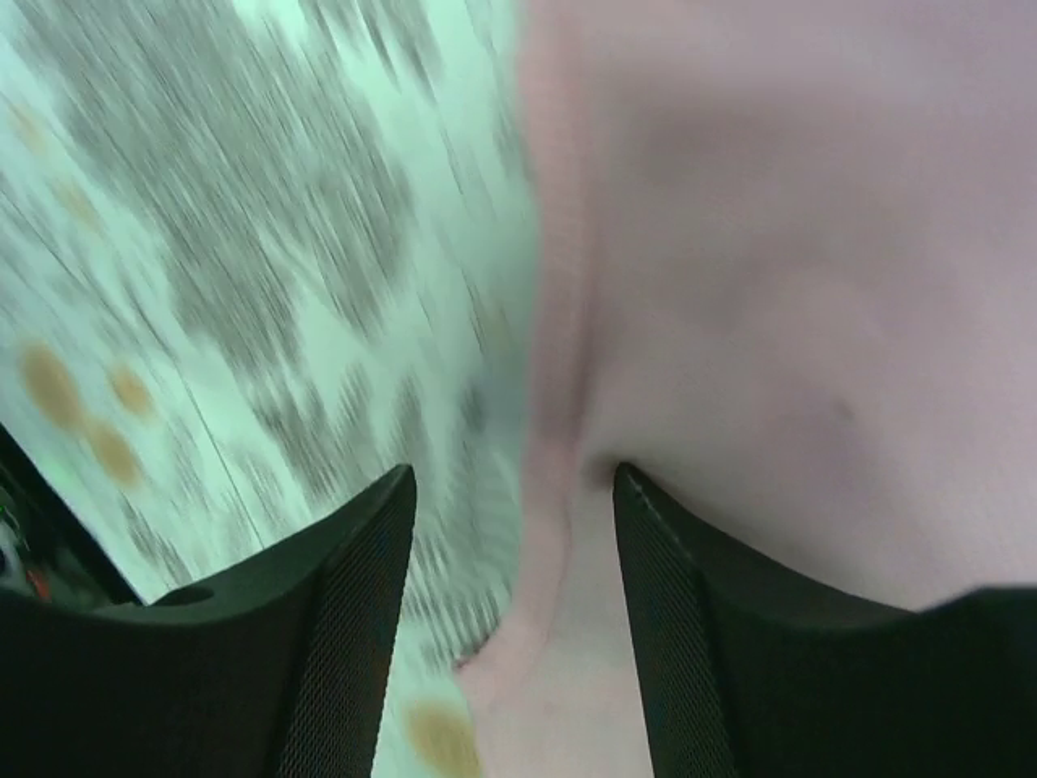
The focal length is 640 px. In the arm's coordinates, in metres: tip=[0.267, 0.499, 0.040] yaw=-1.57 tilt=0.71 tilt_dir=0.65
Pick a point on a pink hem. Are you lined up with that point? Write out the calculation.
Pink hem: pixel (509, 655)
Where the gripper would land if lowered vertically: (544, 451)
Error right in the image ≈ -0.013 m
Error up in the image ≈ -0.072 m
Image right, in the arm's axes = (cos(yaw), sin(yaw)) = (cos(-1.57), sin(-1.57)) = (0.001, -1.000)
Image up, in the arm's axes = (-sin(yaw), cos(yaw)) = (1.000, 0.001)
Move = error right × image right + error up × image up = -0.013 × (0.001, -1.000) + (-0.072) × (1.000, 0.001) = (-0.072, 0.013) m
Target = tip + move = (0.267, 0.499) + (-0.072, 0.013) = (0.195, 0.512) m
Length of the move = √((-0.072)² + 0.013²) = 0.073 m
Lined up (within 0.02 m)? 0.073 ≥ 0.02, so no
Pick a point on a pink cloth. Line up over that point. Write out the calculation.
Pink cloth: pixel (786, 324)
Where the gripper would land if lowered vertically: (544, 451)
Error right in the image ≈ 0.053 m
Error up in the image ≈ 0.039 m
Image right, in the arm's axes = (cos(yaw), sin(yaw)) = (cos(-1.57), sin(-1.57)) = (0.001, -1.000)
Image up, in the arm's axes = (-sin(yaw), cos(yaw)) = (1.000, 0.001)
Move = error right × image right + error up × image up = 0.053 × (0.001, -1.000) + 0.039 × (1.000, 0.001) = (0.039, -0.053) m
Target = tip + move = (0.267, 0.499) + (0.039, -0.053) = (0.306, 0.446) m
Length of the move = √(0.039² + (-0.053)²) = 0.066 m
Already lined up (within 0.02 m)? 0.066 ≥ 0.02, so no
